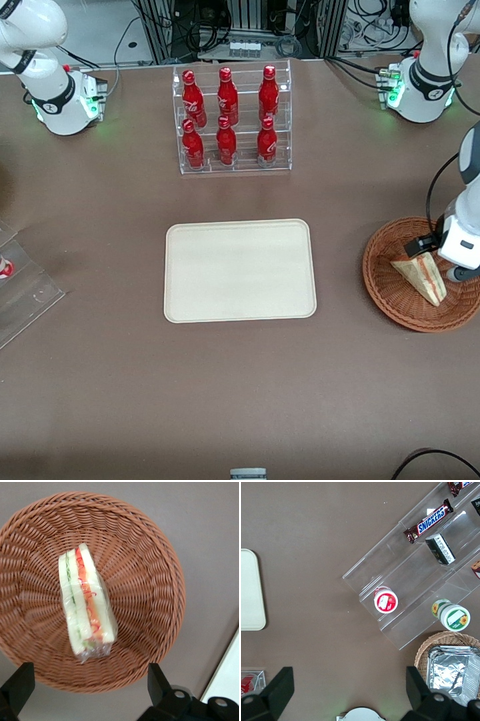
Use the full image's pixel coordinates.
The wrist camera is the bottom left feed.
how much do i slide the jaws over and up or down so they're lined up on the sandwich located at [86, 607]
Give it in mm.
Left by 12 mm; up by 38 mm.
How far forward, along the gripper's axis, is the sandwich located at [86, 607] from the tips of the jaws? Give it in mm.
70 mm.
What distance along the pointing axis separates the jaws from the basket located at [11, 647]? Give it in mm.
137 mm.
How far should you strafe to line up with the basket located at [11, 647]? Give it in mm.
Left by 138 mm.
